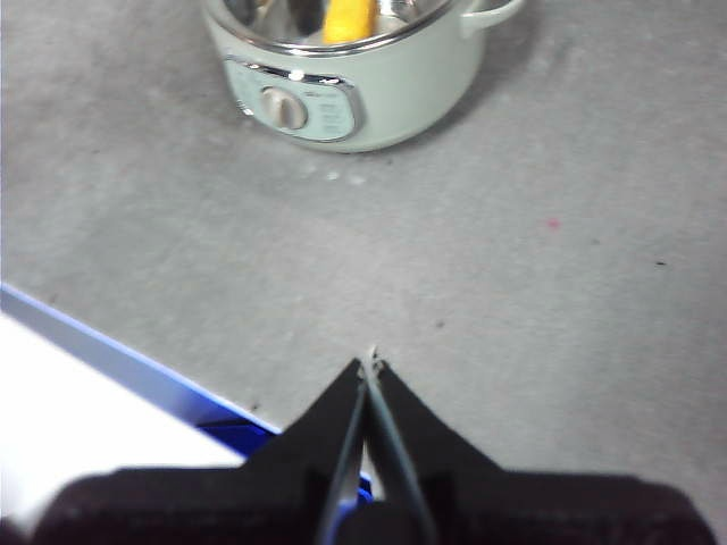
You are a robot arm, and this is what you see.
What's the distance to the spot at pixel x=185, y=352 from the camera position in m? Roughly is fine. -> 0.43
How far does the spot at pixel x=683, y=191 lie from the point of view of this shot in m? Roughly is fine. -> 0.44
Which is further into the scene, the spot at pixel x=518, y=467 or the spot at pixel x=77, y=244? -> spot at pixel x=77, y=244
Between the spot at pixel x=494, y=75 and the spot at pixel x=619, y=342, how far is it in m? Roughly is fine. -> 0.28
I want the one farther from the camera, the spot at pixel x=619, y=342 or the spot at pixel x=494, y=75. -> spot at pixel x=494, y=75
